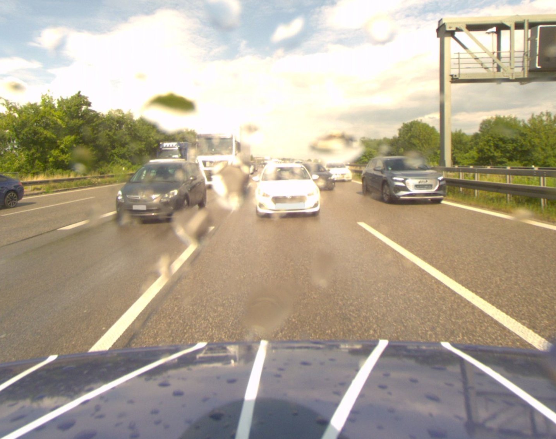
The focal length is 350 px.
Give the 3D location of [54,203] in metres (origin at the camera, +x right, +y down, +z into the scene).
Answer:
(-9.98, -0.74, 15.43)

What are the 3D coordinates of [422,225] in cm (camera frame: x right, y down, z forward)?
(348, 9, 878)

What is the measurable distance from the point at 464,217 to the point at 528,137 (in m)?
47.6

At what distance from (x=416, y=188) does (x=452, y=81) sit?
7.44m

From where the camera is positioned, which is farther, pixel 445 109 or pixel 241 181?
pixel 241 181

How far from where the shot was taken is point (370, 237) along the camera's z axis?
7587 mm

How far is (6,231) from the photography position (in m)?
9.16

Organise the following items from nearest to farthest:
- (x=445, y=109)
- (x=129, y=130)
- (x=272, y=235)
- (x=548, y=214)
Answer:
(x=272, y=235)
(x=548, y=214)
(x=445, y=109)
(x=129, y=130)

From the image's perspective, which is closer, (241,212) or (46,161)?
(241,212)

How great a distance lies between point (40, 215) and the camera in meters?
11.9

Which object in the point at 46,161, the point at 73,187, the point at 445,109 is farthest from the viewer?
the point at 46,161

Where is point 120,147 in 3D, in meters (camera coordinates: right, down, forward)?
(-20.76, -9.51, 44.89)

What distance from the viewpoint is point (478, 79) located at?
50.5 ft

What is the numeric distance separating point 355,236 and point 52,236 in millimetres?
7073

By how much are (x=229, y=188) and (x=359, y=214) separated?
505 inches

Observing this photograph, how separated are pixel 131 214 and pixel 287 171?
488cm

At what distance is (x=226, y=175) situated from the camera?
68.3ft

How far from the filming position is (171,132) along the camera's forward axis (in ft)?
179

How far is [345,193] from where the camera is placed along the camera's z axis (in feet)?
55.3

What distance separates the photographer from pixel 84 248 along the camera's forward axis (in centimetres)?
720

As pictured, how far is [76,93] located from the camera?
3195 cm

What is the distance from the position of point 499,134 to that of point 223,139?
1787 inches

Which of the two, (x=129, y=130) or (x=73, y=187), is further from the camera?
(x=129, y=130)
